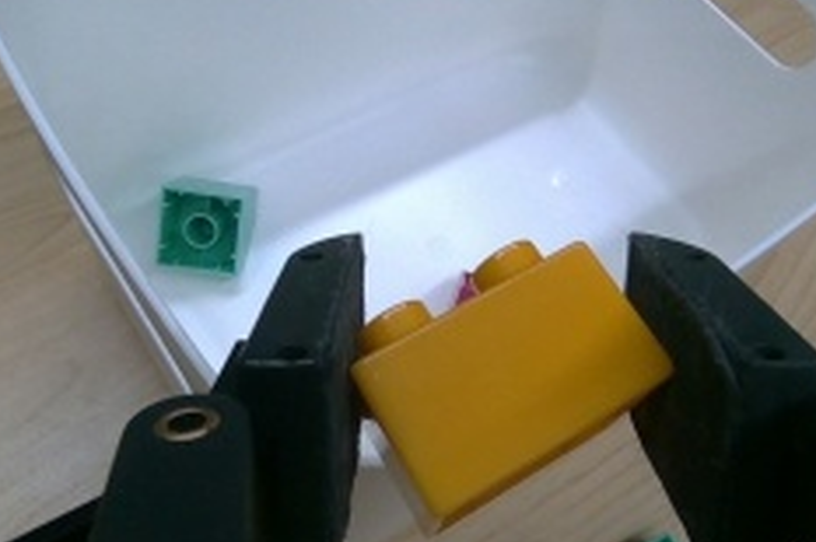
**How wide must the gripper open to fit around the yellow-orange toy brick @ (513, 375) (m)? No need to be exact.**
0.02 m

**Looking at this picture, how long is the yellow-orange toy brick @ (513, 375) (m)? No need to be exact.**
0.03 m

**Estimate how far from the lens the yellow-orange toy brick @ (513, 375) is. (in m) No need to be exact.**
0.09 m

